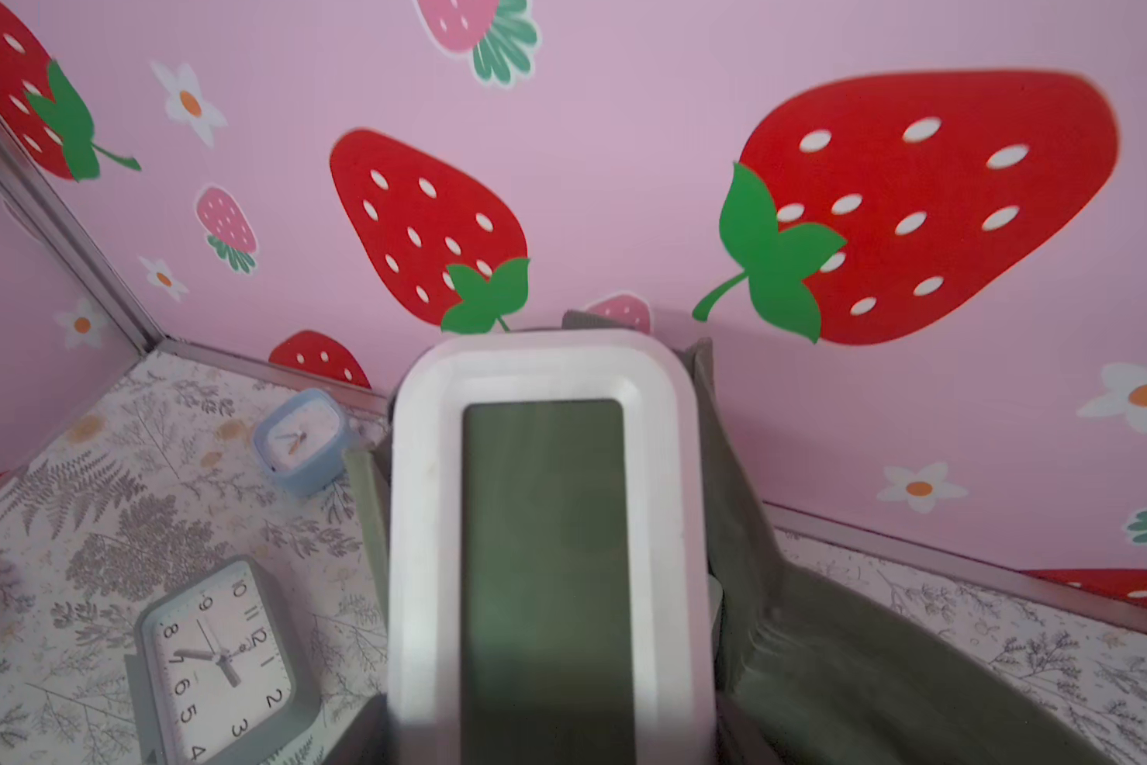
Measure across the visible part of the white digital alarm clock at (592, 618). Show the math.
True size ≈ 4.8 cm
Opposite edges: (389, 618), (709, 618)
Size in the image = 709 - 389 = 320 px
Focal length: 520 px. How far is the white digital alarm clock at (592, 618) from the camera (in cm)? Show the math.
Depth = focal length * true size / size in the image = 520 * 4.8 / 320 = 7.8 cm
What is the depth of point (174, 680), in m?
0.403
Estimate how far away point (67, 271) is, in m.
0.625
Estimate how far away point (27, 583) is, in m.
0.490
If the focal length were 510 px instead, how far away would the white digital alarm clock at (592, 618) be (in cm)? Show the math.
Depth = focal length * true size / size in the image = 510 * 4.8 / 320 = 7.7 cm
